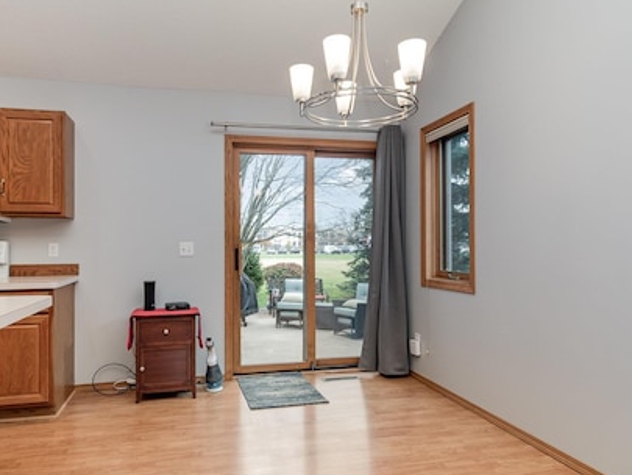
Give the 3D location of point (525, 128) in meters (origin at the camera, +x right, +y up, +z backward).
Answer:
(1.23, 0.65, -2.86)

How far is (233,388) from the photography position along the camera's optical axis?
12.0 feet

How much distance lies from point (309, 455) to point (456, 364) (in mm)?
1513

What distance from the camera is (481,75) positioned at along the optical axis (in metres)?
3.23

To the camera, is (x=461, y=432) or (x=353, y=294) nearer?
(x=461, y=432)

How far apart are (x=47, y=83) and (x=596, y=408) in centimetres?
423

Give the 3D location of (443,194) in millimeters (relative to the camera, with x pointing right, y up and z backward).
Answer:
(1047, 358, -3921)

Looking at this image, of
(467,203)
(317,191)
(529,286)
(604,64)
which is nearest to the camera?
(604,64)

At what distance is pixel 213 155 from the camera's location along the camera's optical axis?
3.85m

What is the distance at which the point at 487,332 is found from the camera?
126 inches

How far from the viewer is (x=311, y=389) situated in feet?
11.9

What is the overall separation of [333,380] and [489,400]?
49.7 inches

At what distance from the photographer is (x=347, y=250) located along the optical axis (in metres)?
4.39

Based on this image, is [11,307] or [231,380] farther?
[231,380]

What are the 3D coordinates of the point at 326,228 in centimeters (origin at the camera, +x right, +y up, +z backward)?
(8, 8, -432)

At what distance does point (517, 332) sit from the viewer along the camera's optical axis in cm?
294

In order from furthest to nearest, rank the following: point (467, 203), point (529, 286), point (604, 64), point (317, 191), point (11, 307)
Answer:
point (317, 191) → point (467, 203) → point (529, 286) → point (604, 64) → point (11, 307)

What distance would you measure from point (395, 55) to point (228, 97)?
4.71ft

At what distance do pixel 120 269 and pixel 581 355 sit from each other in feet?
10.4

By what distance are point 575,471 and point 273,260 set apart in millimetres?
2621

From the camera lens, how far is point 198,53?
11.4 ft

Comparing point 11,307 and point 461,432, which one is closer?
point 11,307

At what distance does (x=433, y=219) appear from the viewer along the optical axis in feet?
12.9
